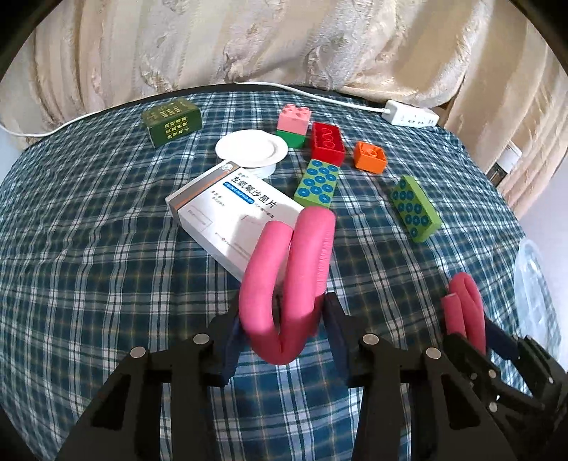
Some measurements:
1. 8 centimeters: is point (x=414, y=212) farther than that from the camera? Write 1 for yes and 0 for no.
1
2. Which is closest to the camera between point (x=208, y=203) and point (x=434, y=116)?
point (x=208, y=203)
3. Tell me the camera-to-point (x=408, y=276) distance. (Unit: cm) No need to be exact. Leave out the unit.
15
